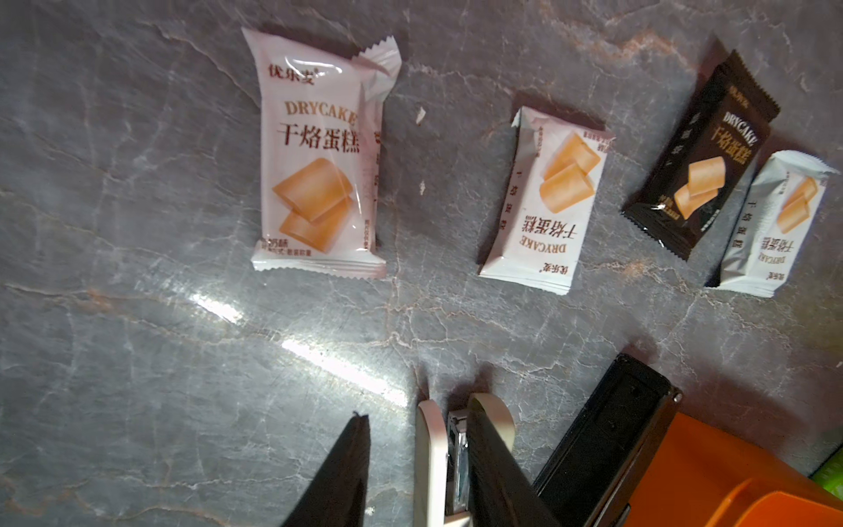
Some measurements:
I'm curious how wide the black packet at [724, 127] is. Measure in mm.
That'd be about 43 mm.
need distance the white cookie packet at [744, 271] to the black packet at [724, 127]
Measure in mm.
I'd say 92 mm.
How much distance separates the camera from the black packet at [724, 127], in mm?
150 mm or so.
